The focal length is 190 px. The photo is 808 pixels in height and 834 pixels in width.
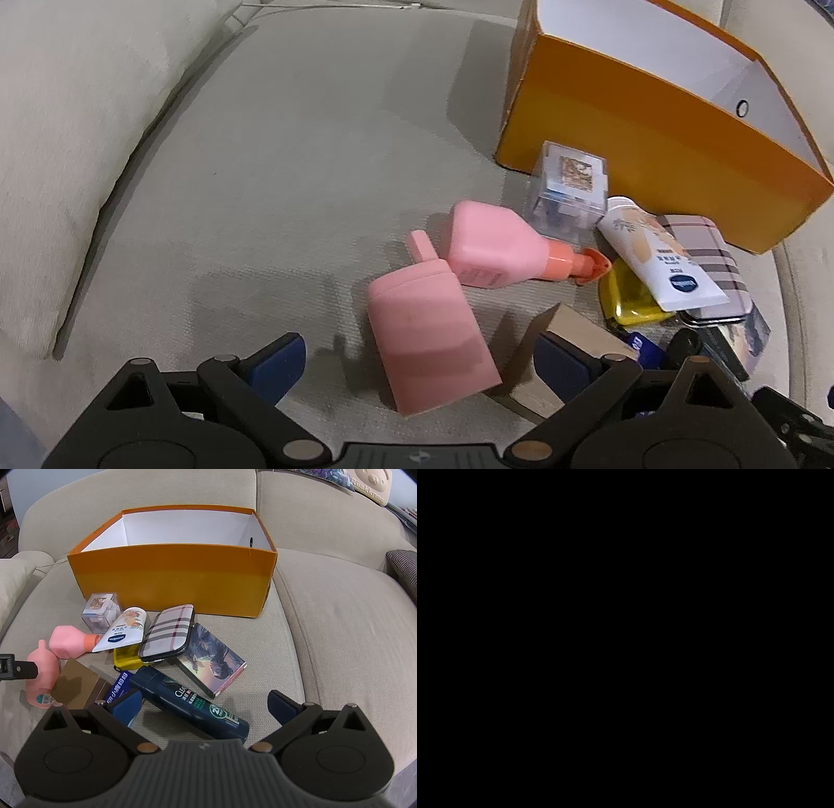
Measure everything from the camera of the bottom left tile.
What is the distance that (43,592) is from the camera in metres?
0.363

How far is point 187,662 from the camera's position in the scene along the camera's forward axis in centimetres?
22.5

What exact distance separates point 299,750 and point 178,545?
0.221 meters

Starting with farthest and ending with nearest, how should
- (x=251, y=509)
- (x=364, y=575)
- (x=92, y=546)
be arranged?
(x=364, y=575)
(x=251, y=509)
(x=92, y=546)

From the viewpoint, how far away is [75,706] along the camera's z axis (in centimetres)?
17.5

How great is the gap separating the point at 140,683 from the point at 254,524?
343mm

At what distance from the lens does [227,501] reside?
0.441m

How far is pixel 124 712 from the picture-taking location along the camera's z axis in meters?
0.103

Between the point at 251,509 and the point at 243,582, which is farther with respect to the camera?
the point at 251,509

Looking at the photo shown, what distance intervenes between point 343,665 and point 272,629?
0.127 metres

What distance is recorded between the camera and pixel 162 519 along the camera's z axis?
35.1cm

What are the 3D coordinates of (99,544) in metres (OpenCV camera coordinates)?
(-0.196, -0.186, 0.286)

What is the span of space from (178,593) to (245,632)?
11.1 centimetres

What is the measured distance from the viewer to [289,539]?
493 millimetres

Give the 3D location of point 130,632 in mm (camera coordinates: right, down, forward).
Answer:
(-81, -14, 199)

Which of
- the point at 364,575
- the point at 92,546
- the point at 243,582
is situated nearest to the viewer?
the point at 243,582

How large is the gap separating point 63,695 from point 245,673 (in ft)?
0.743

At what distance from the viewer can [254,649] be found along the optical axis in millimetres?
257

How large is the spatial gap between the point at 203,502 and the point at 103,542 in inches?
12.52

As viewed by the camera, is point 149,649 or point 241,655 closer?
point 149,649

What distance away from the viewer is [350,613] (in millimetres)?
309

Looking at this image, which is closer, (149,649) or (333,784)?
(333,784)

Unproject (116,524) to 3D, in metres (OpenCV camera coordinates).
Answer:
(-0.190, -0.258, 0.325)
